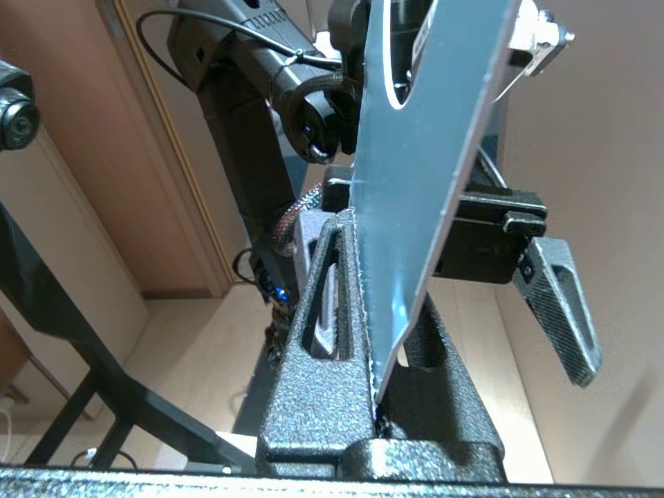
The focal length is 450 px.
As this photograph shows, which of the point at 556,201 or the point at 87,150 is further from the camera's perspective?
the point at 87,150

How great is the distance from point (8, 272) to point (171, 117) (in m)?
1.047

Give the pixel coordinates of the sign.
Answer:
(416,173)

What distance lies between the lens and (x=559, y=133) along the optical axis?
2.390ft

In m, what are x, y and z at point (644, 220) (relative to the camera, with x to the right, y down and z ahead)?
(0.352, -0.032, 0.512)

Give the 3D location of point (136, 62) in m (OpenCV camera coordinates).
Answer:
(-0.520, -0.494, 1.147)

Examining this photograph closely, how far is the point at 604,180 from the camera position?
597 mm

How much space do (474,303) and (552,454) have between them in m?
0.477

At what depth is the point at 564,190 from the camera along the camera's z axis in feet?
2.404

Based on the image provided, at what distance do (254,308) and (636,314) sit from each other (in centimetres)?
107.3

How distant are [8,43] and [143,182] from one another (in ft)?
1.529

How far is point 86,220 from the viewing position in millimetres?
1317

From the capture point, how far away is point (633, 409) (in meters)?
0.585

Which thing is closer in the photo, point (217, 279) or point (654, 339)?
point (654, 339)

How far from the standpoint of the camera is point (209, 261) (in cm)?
144.7

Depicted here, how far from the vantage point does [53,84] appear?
113.1 centimetres

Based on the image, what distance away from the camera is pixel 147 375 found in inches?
52.69

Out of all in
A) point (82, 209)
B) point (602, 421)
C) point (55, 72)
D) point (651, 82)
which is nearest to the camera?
point (651, 82)
